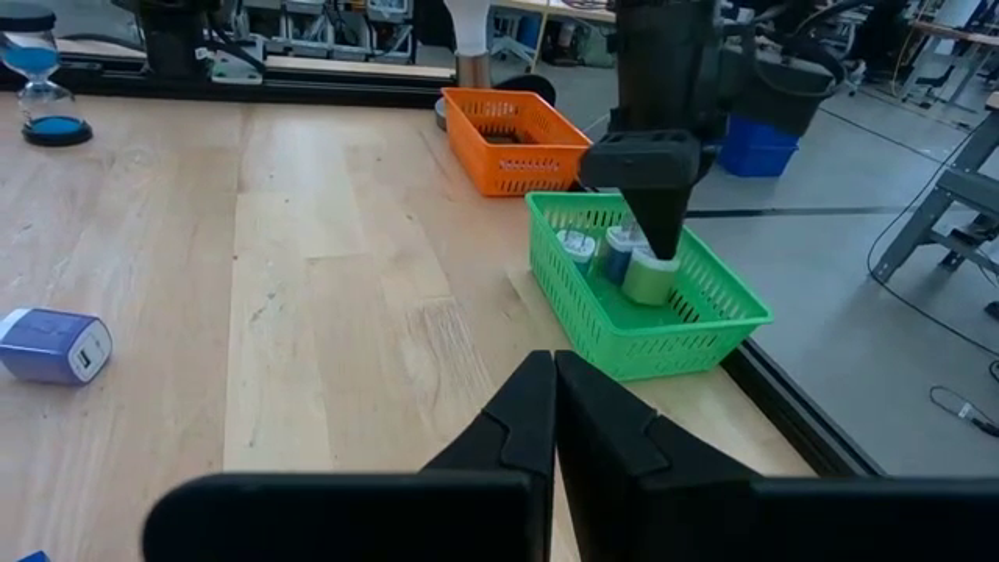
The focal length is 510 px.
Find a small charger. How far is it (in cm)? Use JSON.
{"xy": [53, 342], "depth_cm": 23.4}
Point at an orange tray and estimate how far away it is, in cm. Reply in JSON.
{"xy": [525, 166], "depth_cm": 45.7}
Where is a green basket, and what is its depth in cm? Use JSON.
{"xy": [643, 342], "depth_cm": 27.9}
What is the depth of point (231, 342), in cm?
28.9
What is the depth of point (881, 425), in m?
1.515
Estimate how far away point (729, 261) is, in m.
2.165
